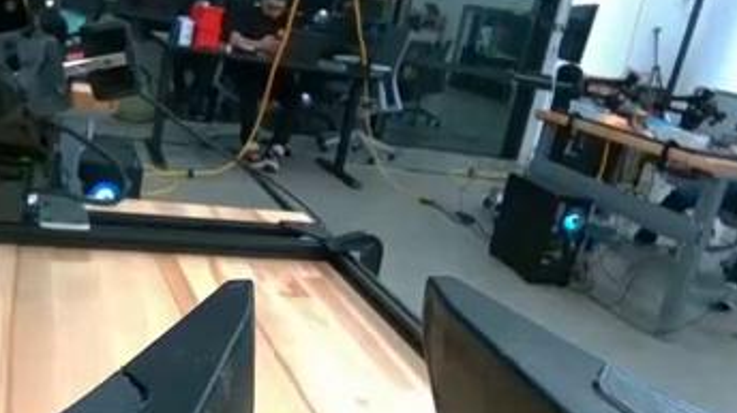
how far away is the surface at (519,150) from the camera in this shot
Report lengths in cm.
The depth is 579 centimetres.
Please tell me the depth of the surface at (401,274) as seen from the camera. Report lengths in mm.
I'd estimate 3452 millimetres.
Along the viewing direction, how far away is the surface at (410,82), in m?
Roughly 5.44 metres.
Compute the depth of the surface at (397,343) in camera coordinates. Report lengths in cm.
Estimated at 67 centimetres.
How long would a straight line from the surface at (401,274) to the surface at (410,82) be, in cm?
237 centimetres
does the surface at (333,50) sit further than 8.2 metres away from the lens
no
